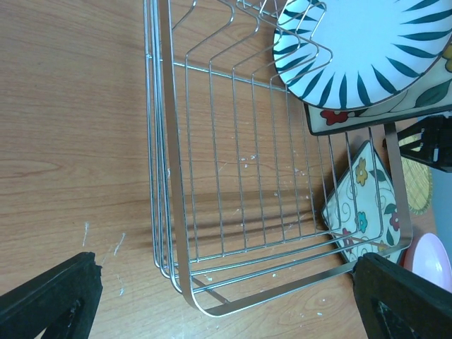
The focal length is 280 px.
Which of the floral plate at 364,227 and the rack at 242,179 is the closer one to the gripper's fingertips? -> the rack
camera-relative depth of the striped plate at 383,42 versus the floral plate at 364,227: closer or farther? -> closer
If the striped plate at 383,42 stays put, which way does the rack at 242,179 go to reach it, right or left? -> right
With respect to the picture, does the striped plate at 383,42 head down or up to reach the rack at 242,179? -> down
